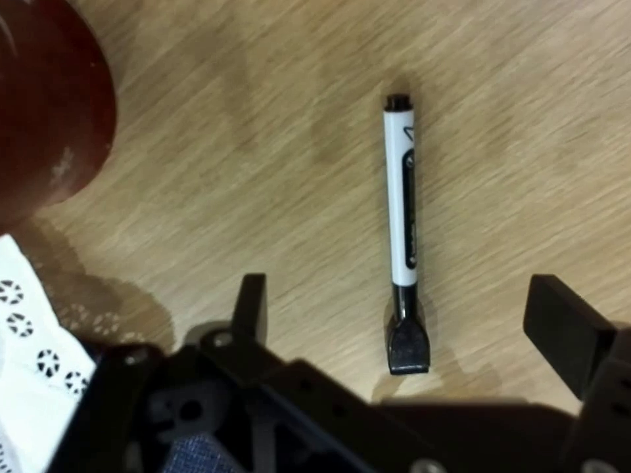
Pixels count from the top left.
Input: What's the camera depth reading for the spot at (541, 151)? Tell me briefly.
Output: Approximately 185 millimeters.
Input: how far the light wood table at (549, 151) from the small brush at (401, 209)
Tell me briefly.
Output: Somewhere around 60 millimeters.
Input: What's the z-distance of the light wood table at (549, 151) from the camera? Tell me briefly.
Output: Estimated at 184 millimeters.
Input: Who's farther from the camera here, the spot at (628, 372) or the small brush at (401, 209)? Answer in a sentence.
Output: The small brush at (401, 209) is further.
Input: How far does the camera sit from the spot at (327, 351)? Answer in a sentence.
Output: It's 223 millimeters away.
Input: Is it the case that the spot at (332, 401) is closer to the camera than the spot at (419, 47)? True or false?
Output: True
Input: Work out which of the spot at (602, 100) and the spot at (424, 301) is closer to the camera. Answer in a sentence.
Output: The spot at (602, 100) is closer.
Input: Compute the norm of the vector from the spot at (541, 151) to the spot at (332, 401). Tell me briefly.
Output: ~142 millimeters
